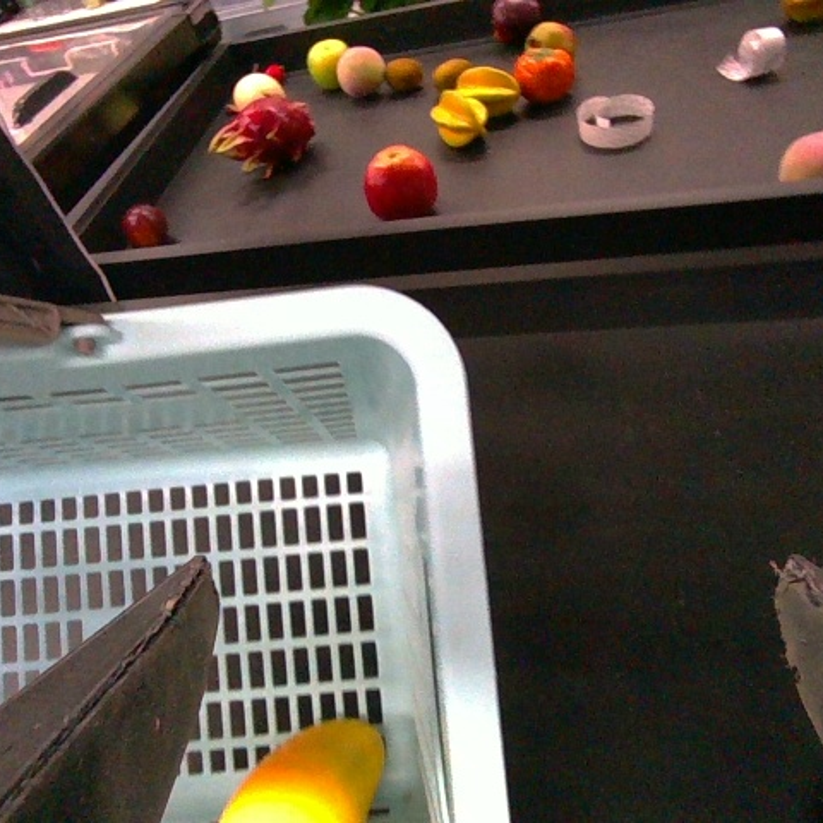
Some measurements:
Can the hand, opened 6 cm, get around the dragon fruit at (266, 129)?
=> Nope.
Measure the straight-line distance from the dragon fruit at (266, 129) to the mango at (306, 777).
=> ~0.939 m.
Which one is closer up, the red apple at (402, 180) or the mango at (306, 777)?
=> The mango.
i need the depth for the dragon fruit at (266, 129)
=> ~1.019 m.
